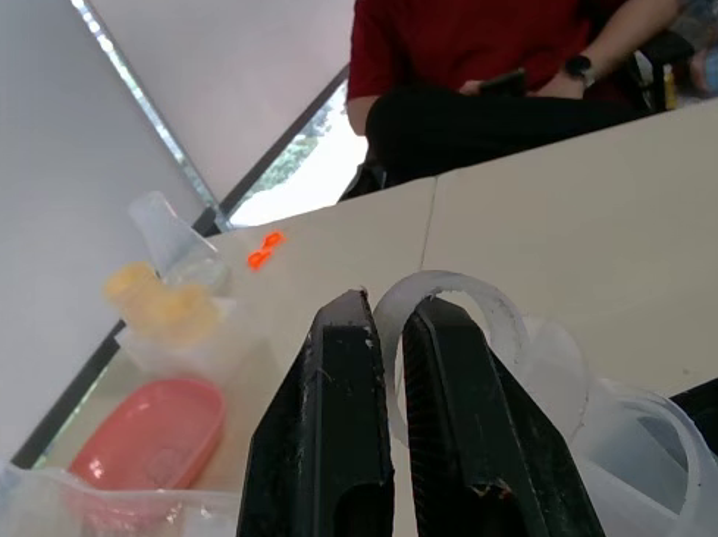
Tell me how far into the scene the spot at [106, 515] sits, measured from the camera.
39.2 centimeters
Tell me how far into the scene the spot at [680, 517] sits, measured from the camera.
11.9 centimeters
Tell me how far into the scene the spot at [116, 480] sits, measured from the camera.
48.2 centimeters
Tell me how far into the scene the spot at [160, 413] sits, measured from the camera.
51.9 centimeters
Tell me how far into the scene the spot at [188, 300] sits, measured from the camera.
52.9 centimeters
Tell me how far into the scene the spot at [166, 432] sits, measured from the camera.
50.0 centimeters
